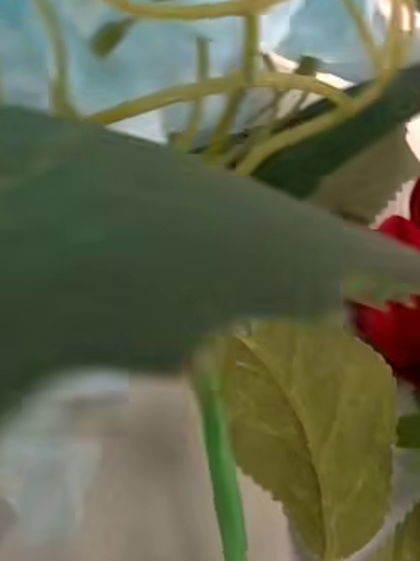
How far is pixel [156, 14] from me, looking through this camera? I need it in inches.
3.3 in
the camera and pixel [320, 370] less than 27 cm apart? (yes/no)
yes
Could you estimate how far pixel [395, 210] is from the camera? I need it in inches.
7.5 in
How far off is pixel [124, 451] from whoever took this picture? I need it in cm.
13.2 cm
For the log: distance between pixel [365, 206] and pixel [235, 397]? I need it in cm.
7.9 cm
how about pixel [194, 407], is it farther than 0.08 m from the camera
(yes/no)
yes
